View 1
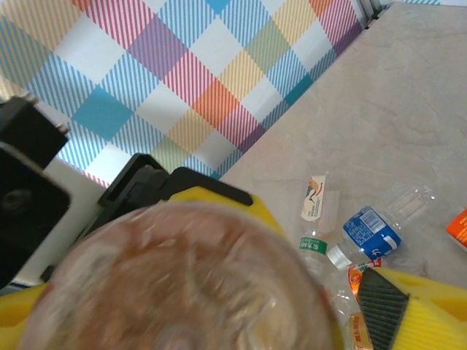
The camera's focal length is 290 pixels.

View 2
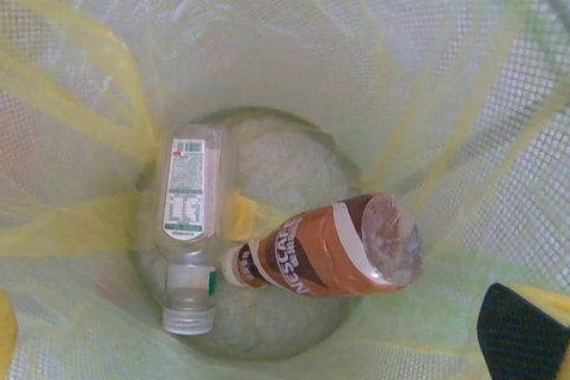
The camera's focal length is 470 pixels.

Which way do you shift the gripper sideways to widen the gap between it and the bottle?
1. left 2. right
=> 2
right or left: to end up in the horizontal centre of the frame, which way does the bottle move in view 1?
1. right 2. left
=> 2
